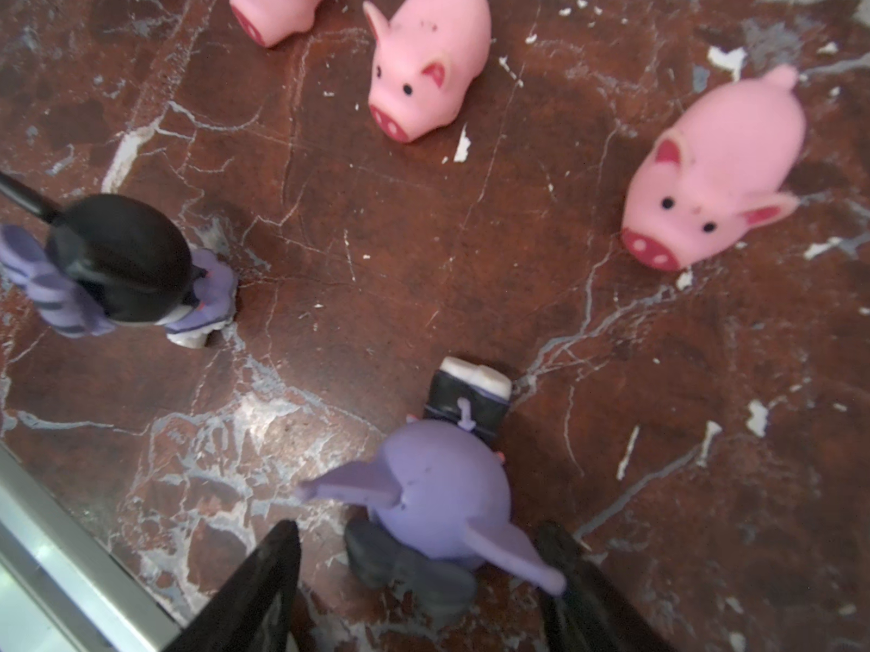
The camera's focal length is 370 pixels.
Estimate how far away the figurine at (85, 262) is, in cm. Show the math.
Actual size ≈ 3.7 cm
Opposite edges: (64, 335), (106, 194)
Size in pixels = sqrt((106 - 64)^2 + (335 - 194)^2) = 147 px
Distance = focal length * actual size / size in pixels = 370 * 3.7 / 147 = 9.3 cm
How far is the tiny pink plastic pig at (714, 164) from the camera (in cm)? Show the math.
Actual size ≈ 3.3 cm
Opposite edges: (686, 112), (749, 229)
Size in pixels = sqrt((749 - 686)^2 + (229 - 112)^2) = 133 px
Distance = focal length * actual size / size in pixels = 370 * 3.3 / 133 = 9.2 cm
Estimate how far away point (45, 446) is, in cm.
14.2
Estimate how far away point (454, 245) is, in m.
0.125
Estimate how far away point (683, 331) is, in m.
0.110
